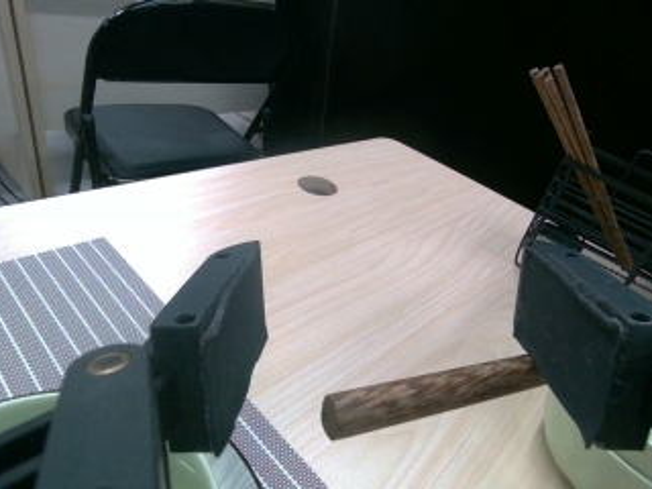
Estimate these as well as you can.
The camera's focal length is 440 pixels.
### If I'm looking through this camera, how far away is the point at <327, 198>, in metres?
0.519 metres

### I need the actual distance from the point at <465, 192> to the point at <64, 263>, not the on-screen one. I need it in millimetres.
492 millimetres

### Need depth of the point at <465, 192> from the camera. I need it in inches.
24.4 inches

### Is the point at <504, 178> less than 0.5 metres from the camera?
No

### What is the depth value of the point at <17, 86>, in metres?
1.263 metres

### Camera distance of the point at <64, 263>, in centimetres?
34.7 centimetres

